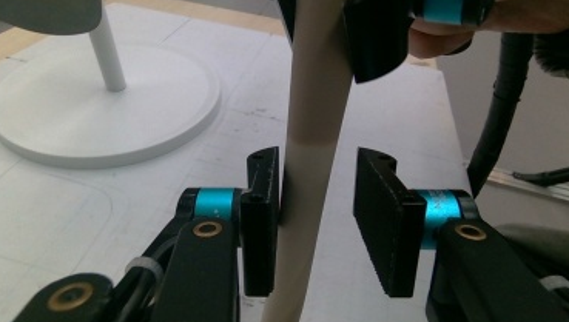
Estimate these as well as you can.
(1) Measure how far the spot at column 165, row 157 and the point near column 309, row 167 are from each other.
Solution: Between the spot at column 165, row 157 and the point near column 309, row 167, the distance is 0.228 m.
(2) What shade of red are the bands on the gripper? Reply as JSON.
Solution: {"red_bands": false, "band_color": "bright turquoise blue"}
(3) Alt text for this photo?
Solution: Black gripper jaws around a pale pole
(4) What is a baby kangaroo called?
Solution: A joey
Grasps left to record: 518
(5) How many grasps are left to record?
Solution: There are 518 grasps left to record.
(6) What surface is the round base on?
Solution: A scuffed white tabletop
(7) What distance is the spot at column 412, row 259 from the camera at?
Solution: The camera sees the spot at column 412, row 259 at a depth of 0.078 m.
